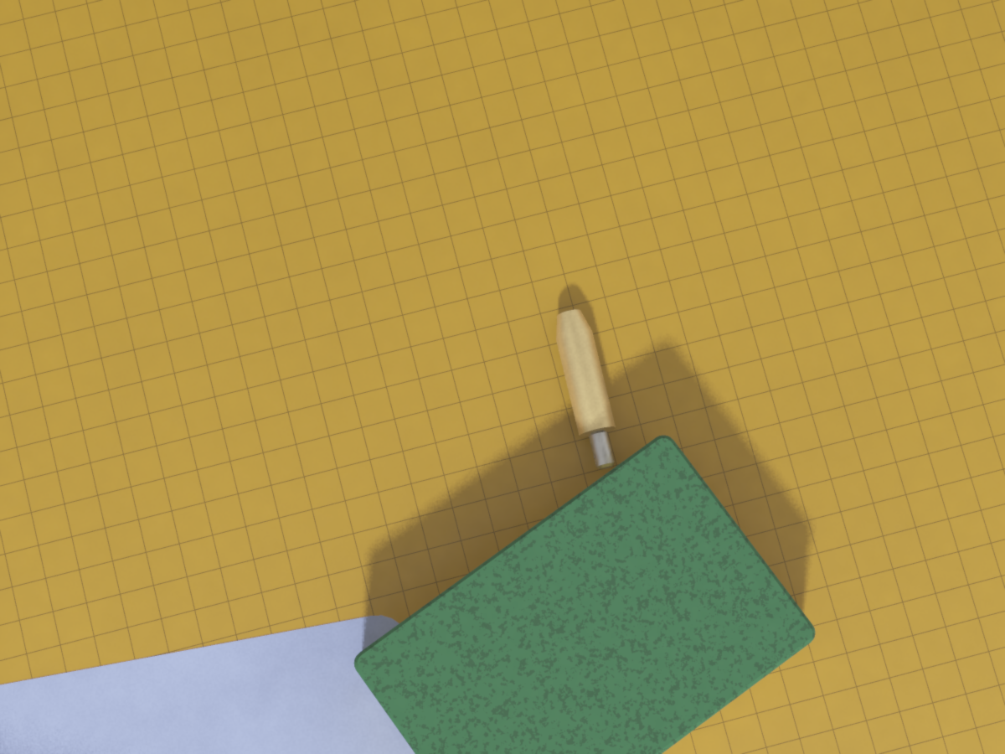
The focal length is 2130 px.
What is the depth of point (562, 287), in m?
0.641
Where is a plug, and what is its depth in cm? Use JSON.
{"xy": [585, 384], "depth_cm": 62.4}
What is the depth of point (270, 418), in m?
0.633
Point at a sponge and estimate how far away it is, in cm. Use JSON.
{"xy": [593, 626], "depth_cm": 59.0}
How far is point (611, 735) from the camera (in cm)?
58.4
